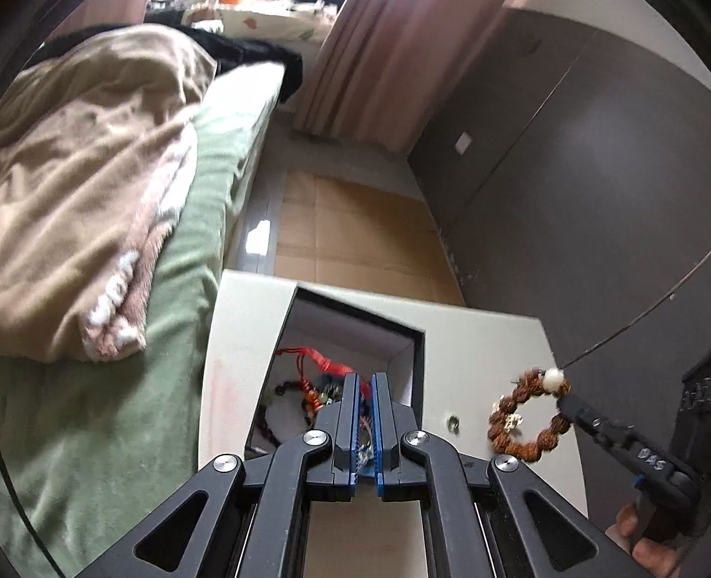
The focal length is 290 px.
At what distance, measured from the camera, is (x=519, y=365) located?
0.32 m

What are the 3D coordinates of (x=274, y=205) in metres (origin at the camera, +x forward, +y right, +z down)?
(0.996, -0.295, -0.306)

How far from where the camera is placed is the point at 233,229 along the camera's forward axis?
475 mm

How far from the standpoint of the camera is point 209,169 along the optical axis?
342 millimetres

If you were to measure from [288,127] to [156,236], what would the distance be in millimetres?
1439

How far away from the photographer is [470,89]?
1.09 metres

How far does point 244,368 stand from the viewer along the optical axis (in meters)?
0.21

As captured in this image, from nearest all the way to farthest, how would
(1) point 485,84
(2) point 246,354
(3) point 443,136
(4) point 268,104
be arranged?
1. (2) point 246,354
2. (4) point 268,104
3. (1) point 485,84
4. (3) point 443,136

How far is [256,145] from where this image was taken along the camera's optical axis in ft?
1.95

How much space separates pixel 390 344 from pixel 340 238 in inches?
32.08

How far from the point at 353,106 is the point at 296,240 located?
33.60 inches

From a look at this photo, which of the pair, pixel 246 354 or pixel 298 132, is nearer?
pixel 246 354

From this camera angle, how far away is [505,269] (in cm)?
87.7

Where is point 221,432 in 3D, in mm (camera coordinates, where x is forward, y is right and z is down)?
(170, -96, 100)

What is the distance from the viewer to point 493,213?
37.40 inches

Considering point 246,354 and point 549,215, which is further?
point 549,215

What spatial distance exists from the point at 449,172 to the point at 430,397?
4.037 ft

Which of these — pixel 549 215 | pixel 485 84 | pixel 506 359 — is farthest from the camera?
pixel 485 84

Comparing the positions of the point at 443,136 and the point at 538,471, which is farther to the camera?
the point at 443,136

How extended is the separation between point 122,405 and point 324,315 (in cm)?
17.7

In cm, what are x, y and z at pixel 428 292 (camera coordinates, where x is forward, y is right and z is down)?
(100.9, 25.8, 1.2)

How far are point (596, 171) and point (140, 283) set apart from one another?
982 mm

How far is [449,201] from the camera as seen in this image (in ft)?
3.97
